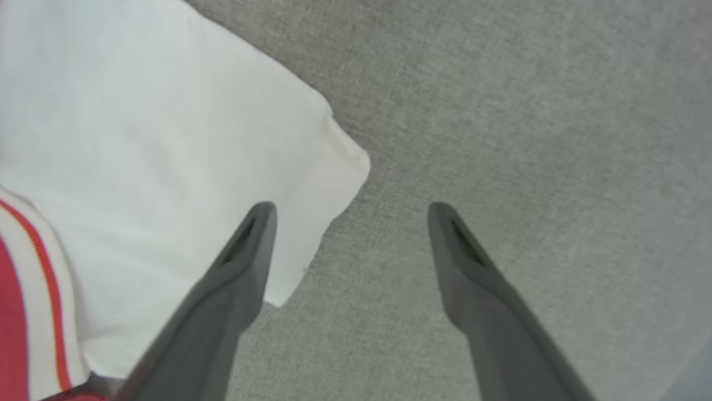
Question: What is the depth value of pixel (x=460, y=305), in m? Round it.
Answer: 0.09

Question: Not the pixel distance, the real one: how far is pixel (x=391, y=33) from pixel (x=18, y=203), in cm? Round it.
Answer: 15

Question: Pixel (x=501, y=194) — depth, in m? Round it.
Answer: 0.17

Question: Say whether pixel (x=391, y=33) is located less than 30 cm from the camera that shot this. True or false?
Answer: True.

